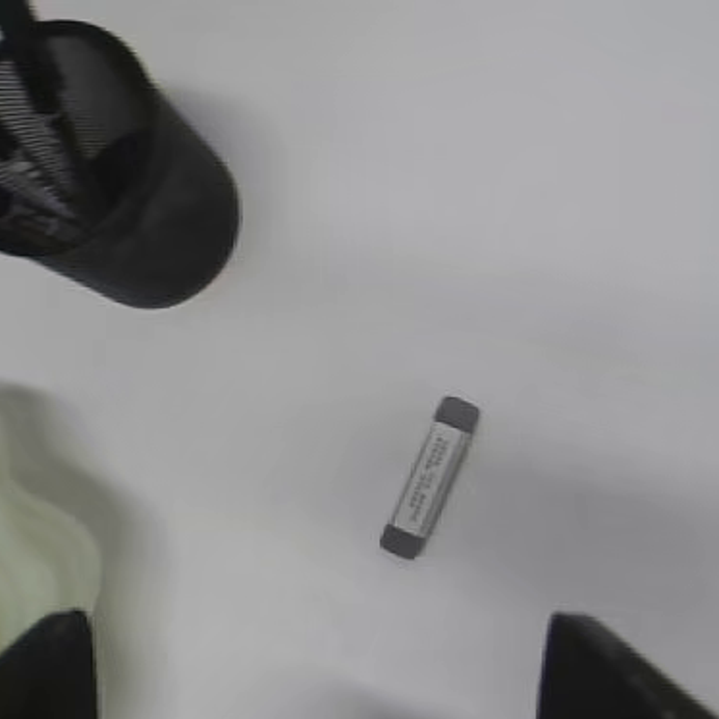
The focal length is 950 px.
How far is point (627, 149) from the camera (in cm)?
36.9
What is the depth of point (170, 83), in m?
0.417
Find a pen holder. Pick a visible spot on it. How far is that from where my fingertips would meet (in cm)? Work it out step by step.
Where the fingertips would meet: pixel (312, 708), depth ≈ 12.0 cm
Pen holder: pixel (147, 245), depth ≈ 34.0 cm
Ahead = object depth - fingertip depth = 34.0 - 12.0 = 22.0 cm
Right of the fingertips ≈ -5.4 cm
Down from the fingertips ≈ -10.1 cm
Straight-line distance = √(ahead² + right² + down²) = √(22.0² + (-5.4)² + (-10.1)²) = 24.8 cm
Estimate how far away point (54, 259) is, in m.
0.327
